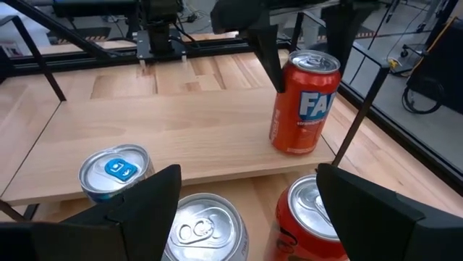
In the camera view, does sliding the silver can at 114,169 toward the red can at 302,239 mean moving it left or right? Right.
Taking the top-left corner as the origin, which would have the minimum y pixel coordinate, the red can at 302,239 or the silver can at 114,169? The silver can.
Which has less clearance from the photo's top edge, the silver can at 114,169 or the red can at 302,239? The silver can.
If the silver can at 114,169 and the red can at 302,239 were packed into a tray keeping their left-to-right order from the photo, which end would the silver can at 114,169 go in, left or right? Left.
